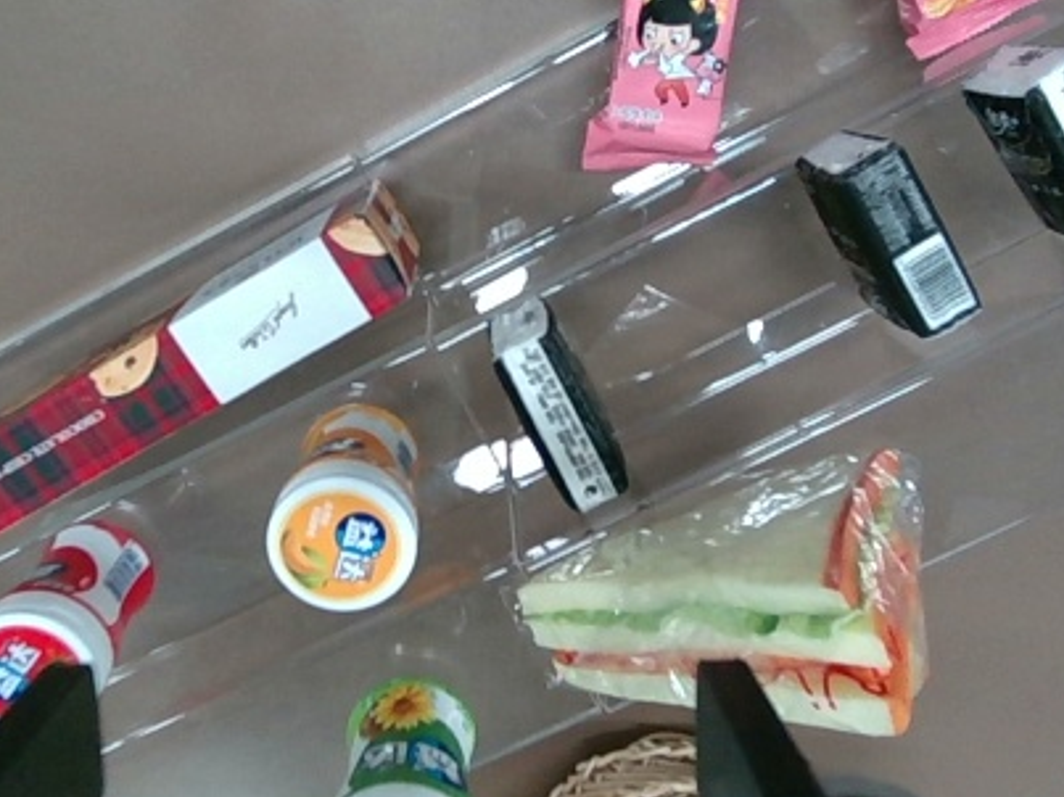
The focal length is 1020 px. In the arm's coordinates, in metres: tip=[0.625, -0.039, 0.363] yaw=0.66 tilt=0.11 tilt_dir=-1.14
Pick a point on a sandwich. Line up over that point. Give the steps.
Sandwich: pixel (785, 576)
Where the gripper would land: (472, 252)
Error right in the picture ≈ 0.098 m
Error up in the picture ≈ -0.058 m
Picture right, in the arm's axes = (cos(yaw), sin(yaw)) = (cos(0.66), sin(0.66)) = (0.790, 0.613)
Picture up, in the arm's axes = (-sin(yaw), cos(yaw)) = (-0.613, 0.790)
Move = error right × picture right + error up × picture up = 0.098 × (0.790, 0.613) + (-0.058) × (-0.613, 0.790) = (0.113, 0.014) m
Goal = tip + move = (0.625, -0.039) + (0.113, 0.014) = (0.738, -0.025) m
Length of the move = √(0.113² + 0.014²) = 0.114 m
Lined up to begin with (within 0.02 m)? 0.114 ≥ 0.02, so no
